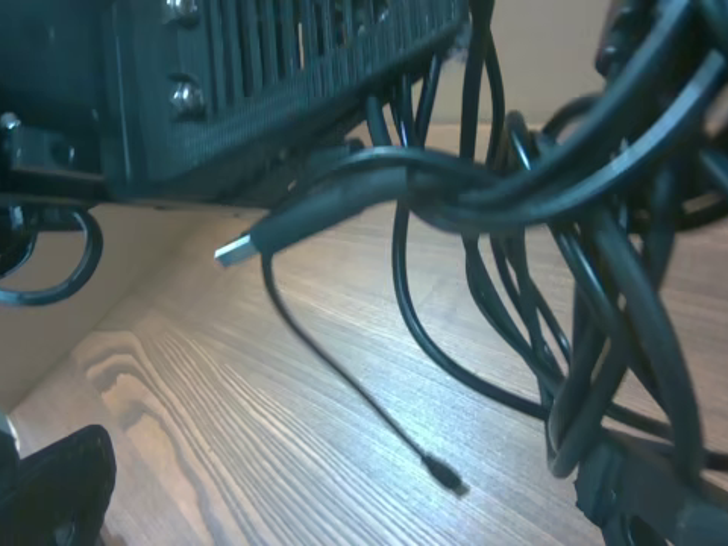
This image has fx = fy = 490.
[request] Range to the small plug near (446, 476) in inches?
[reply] About 16.3 inches
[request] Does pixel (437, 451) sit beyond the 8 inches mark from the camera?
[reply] Yes
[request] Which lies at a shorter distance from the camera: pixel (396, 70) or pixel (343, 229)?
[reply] Pixel (396, 70)
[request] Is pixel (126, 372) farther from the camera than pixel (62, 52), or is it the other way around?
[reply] Pixel (126, 372)
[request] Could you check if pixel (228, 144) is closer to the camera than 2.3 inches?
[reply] No
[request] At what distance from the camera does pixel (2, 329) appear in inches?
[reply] About 32.2 inches
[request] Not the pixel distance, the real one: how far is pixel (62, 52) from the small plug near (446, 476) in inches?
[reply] About 15.8 inches
